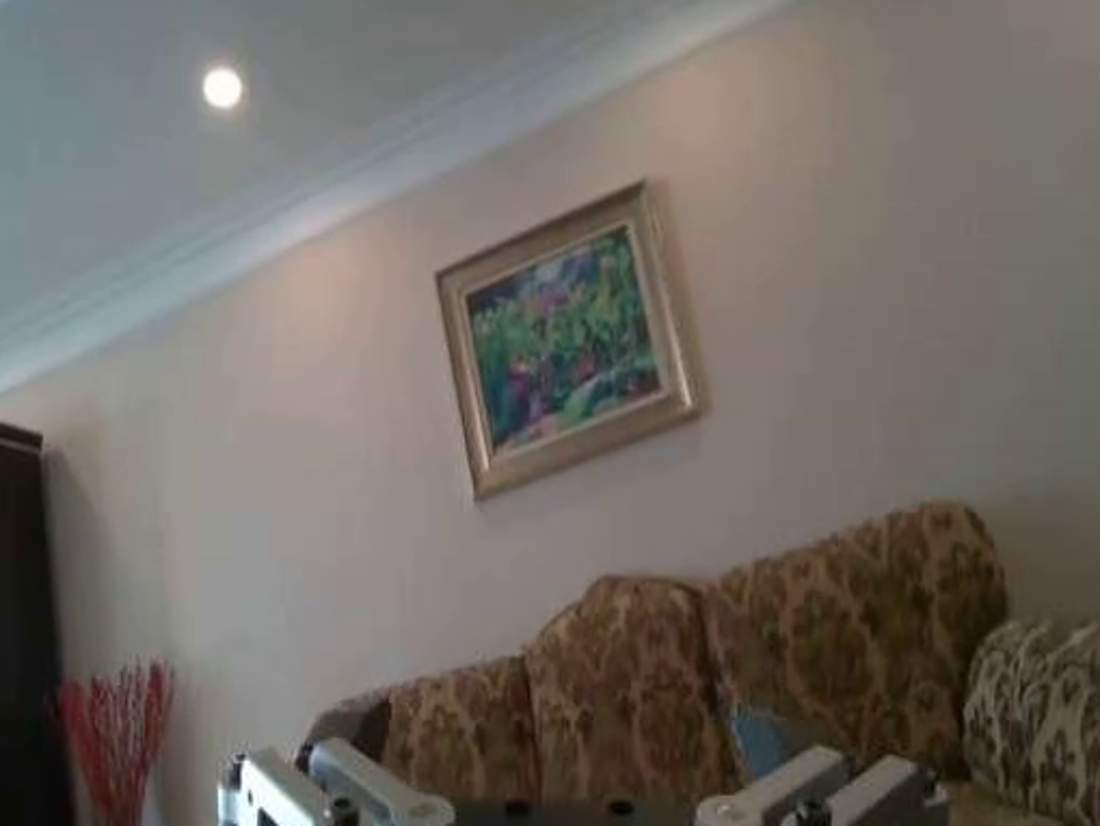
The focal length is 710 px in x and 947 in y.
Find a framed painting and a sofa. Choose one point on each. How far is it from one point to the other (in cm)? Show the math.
Framed painting: pixel (569, 338), depth ≈ 242.4 cm
Sofa: pixel (727, 673), depth ≈ 189.6 cm
Difference across the image ≈ 85.4 cm
Depth difference = 242.4 - 189.6 = 52.8 cm
Distance = √(difference across the image² + depth difference²) = √(85.4² + 52.8²) = 100.4 cm
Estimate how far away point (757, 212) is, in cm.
232.5
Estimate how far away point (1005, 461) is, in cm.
206.3
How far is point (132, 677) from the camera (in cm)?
265.4
